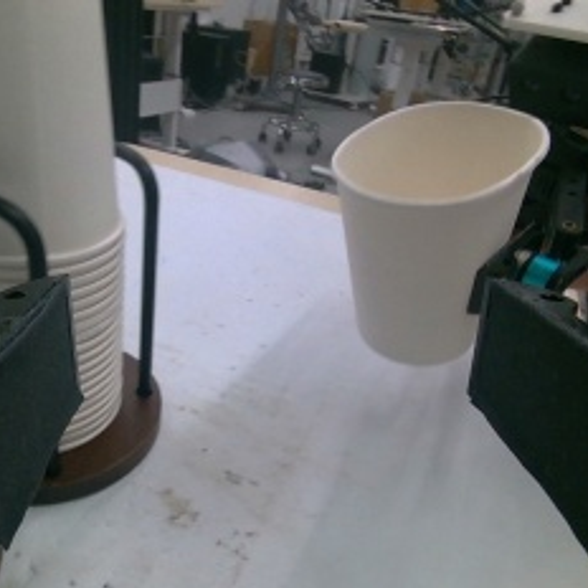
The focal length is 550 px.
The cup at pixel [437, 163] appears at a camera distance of 9.1 in.
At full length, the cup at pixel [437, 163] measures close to 4.2 in.
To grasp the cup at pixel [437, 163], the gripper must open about 2.4 in.
